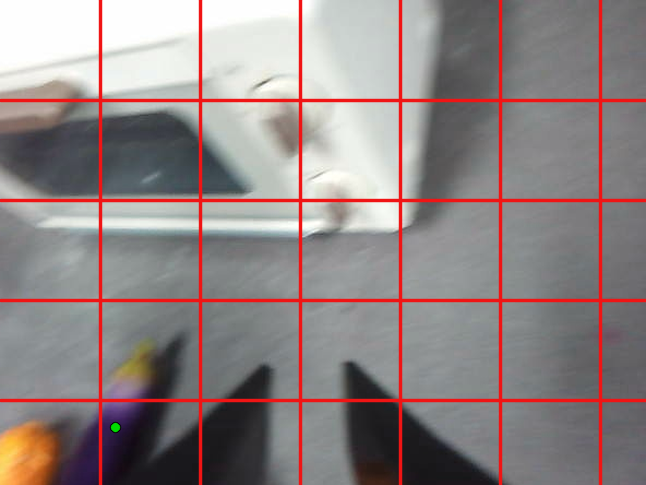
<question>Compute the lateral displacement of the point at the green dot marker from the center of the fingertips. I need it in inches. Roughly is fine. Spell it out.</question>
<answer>five inches to the left</answer>
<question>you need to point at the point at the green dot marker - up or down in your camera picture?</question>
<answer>down</answer>
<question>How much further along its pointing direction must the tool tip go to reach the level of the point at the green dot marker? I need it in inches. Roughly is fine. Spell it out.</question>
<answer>seven inches</answer>
